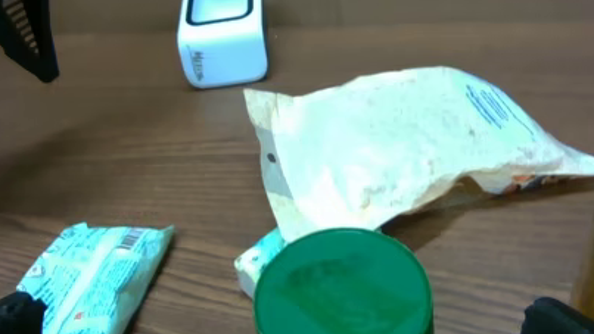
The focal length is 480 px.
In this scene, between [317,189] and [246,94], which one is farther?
[246,94]

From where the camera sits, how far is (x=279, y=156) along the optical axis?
31.5 centimetres

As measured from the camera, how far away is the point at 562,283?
0.849ft

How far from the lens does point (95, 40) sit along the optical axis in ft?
2.29

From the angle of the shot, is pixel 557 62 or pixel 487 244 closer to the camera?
pixel 487 244

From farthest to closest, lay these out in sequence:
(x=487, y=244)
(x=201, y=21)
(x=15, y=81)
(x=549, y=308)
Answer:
(x=15, y=81) > (x=201, y=21) > (x=487, y=244) > (x=549, y=308)

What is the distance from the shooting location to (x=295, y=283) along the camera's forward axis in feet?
0.60

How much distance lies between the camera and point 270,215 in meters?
0.34

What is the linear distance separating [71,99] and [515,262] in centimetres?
48.8

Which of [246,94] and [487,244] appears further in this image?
[246,94]

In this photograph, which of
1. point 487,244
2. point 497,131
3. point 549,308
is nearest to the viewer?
point 549,308

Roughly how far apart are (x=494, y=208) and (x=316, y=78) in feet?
0.79

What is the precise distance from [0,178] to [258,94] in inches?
10.16

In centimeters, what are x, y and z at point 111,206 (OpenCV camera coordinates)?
(-14.4, 3.1, 37.2)

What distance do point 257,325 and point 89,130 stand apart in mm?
374

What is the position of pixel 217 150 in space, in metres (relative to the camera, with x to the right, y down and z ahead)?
(-0.068, -0.014, 0.411)

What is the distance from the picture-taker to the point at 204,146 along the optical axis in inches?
16.54

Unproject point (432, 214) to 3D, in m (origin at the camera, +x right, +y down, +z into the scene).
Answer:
(0.088, 0.030, 0.313)

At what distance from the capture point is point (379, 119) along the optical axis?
323 millimetres

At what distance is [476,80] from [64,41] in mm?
618

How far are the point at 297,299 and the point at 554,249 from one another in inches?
7.06

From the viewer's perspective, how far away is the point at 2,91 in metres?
0.59

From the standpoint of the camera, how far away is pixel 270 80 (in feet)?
1.66
